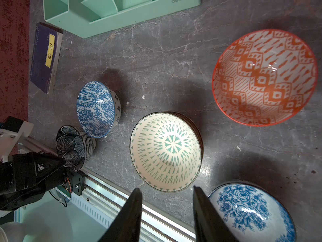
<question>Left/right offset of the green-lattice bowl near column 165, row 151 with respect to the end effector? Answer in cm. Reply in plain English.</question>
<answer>Roughly 0.1 cm left for the green-lattice bowl near column 165, row 151.</answer>
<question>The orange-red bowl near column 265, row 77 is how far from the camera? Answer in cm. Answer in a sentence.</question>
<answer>The depth is 21.4 cm.</answer>
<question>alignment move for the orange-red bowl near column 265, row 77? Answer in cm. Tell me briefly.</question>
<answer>Approximately 15.7 cm right and 4.6 cm up.</answer>
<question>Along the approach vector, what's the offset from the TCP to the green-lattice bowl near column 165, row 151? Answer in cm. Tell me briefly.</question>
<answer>Approximately 14.0 cm.</answer>
